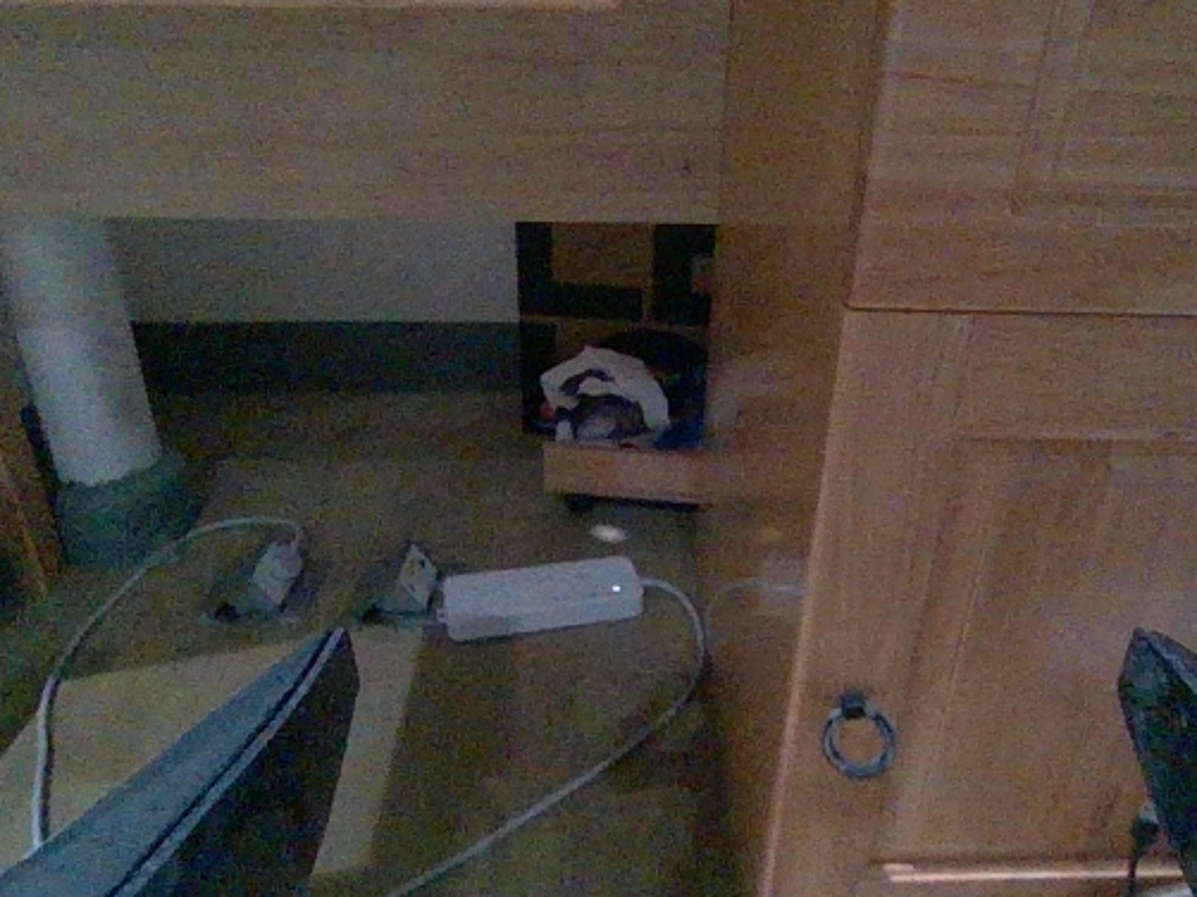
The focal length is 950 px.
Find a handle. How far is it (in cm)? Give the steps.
Pixel: (854, 707)
Endpoints: (830, 711), (885, 767)
Size in pixels = sqrt((885 - 830)^2 + (767 - 711)^2) = 78 px
True size ≈ 4.6 cm
Depth = focal length * true size / size in pixels = 950 * 4.6 / 78 = 56.0 cm
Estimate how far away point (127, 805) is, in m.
0.073
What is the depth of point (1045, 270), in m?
0.416
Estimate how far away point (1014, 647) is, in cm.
52.3
